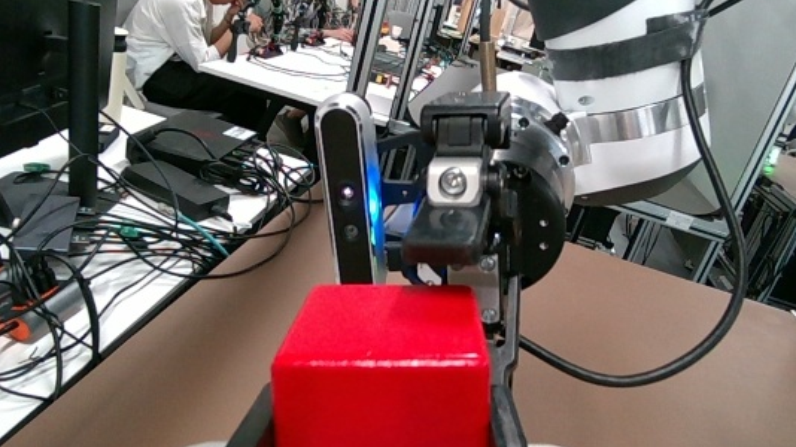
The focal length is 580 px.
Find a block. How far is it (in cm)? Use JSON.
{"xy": [382, 411], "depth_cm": 12.8}
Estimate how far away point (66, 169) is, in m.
1.008
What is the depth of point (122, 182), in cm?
105.2
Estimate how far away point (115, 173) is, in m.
1.066
